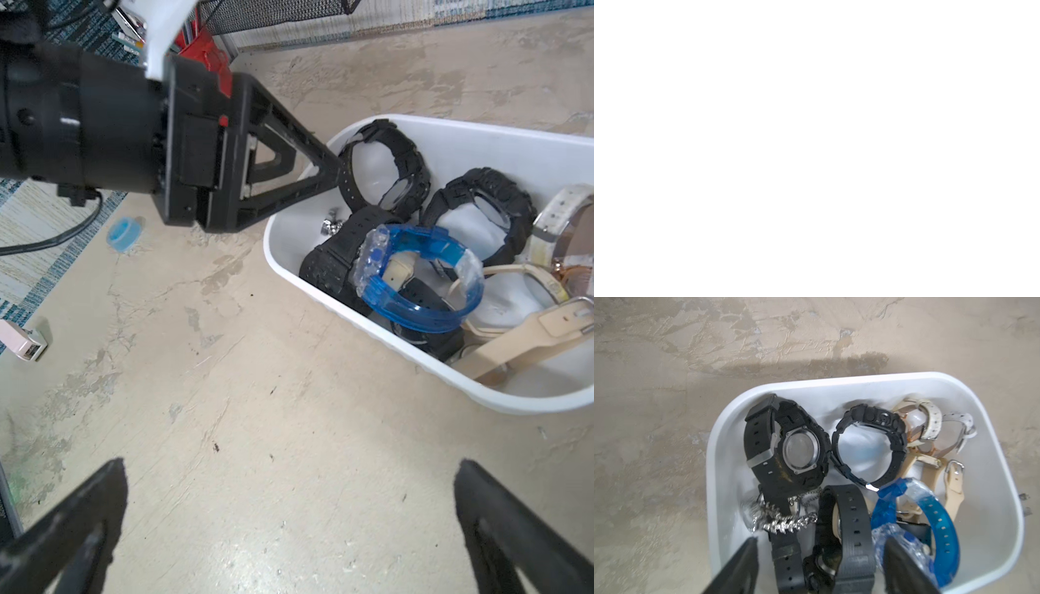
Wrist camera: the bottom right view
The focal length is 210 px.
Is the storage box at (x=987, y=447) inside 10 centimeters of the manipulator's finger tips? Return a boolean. False
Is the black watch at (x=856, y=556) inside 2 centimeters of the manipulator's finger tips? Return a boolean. False
